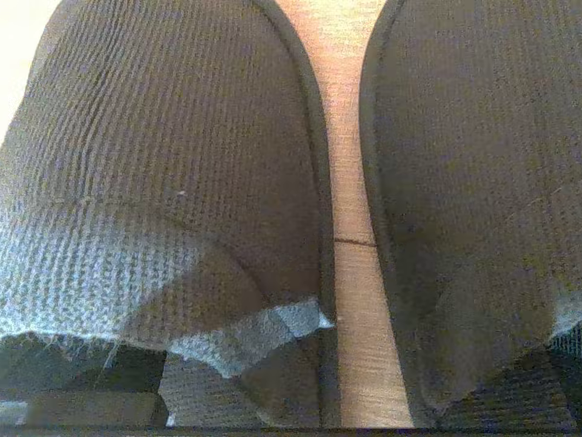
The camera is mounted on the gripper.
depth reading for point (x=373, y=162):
5 inches
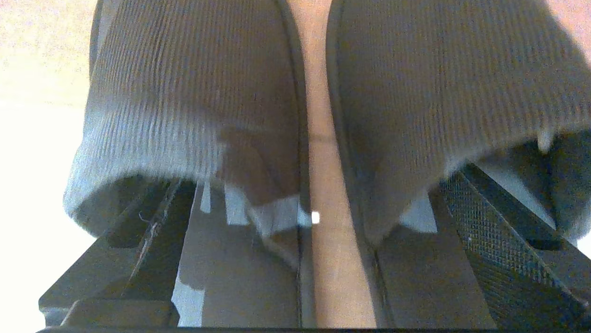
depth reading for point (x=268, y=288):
5 inches
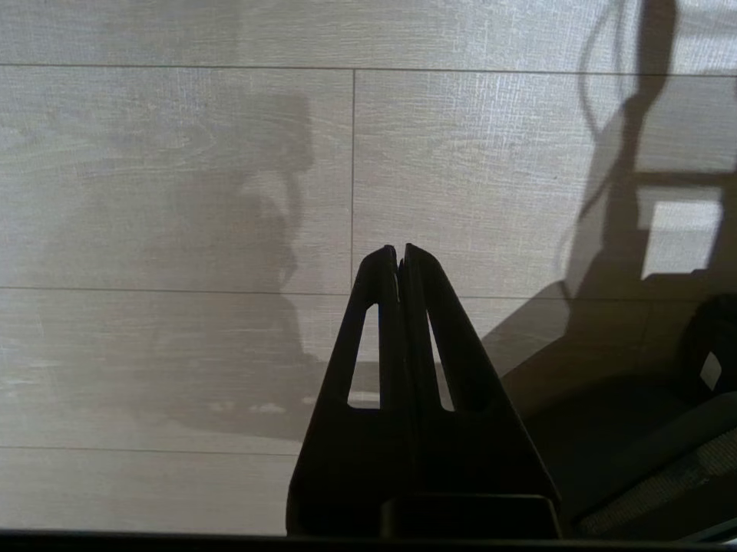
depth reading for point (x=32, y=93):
16 inches
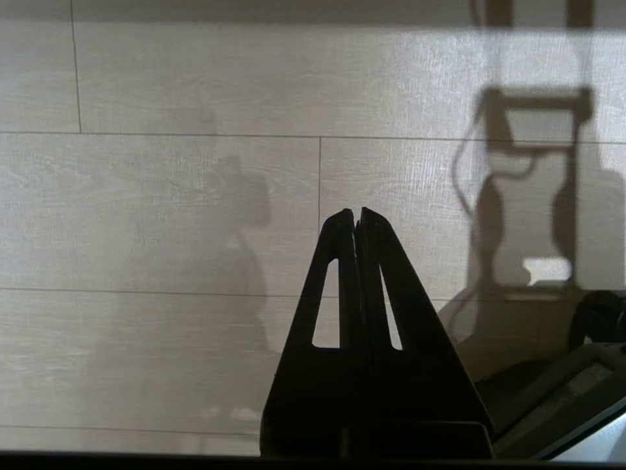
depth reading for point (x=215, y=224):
21 inches
